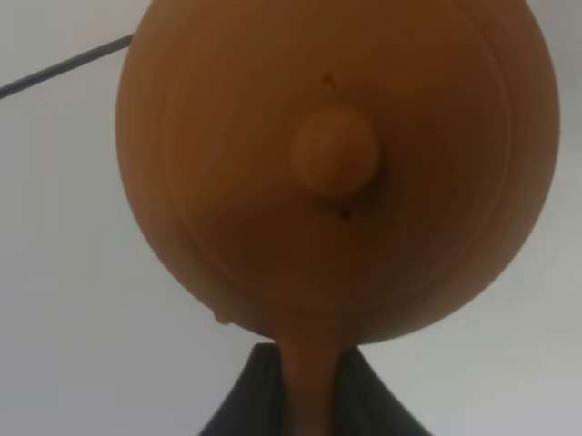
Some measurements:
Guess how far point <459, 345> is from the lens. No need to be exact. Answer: 286 mm
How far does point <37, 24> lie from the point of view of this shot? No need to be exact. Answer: 230 mm
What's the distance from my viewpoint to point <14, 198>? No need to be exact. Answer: 269 mm
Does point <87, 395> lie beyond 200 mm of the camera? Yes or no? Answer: Yes
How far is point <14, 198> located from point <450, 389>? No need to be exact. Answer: 244 mm
